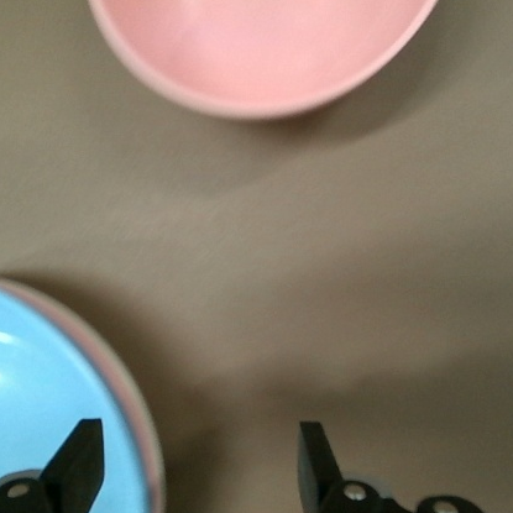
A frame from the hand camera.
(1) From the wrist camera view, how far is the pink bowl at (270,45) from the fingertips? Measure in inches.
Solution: 7
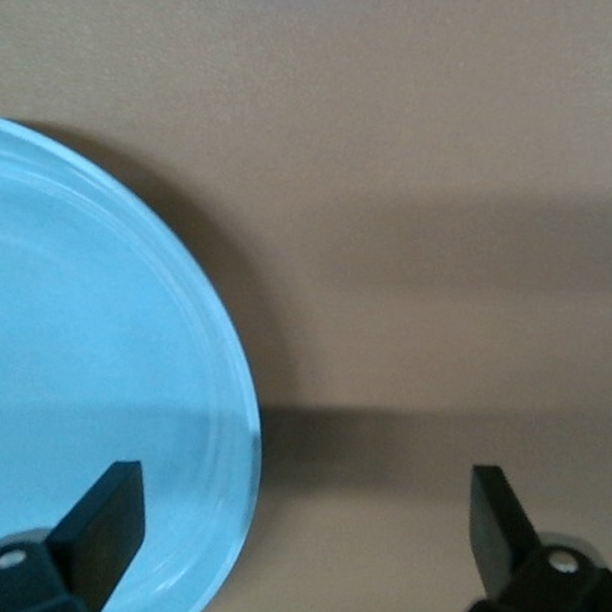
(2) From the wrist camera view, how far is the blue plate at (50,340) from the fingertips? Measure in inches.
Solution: 4
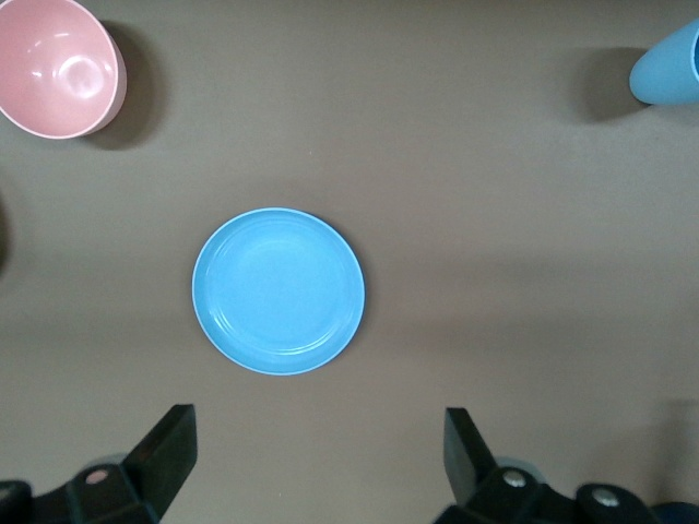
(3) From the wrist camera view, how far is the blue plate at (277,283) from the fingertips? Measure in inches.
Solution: 14
